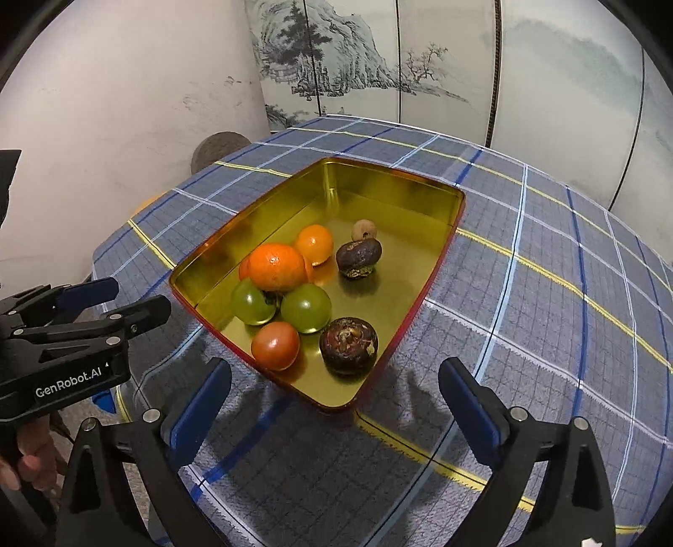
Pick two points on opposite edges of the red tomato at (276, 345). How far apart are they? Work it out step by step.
Physical size ≈ 3.1 cm
Edges: (260, 329), (293, 363)
Size in the image = √((293 - 260)² + (363 - 329)²) = 47 px
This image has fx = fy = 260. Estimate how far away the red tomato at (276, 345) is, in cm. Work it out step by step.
Depth = focal length × physical size / size in the image = 260 × 3.1 / 47 = 17.1 cm
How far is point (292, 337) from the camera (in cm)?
16.4
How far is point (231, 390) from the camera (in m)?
0.166
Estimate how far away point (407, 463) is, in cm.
12.7
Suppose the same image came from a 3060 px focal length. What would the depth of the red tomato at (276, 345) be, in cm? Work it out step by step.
Depth = focal length × physical size / size in the image = 3060 × 3.1 / 47 = 201.8 cm
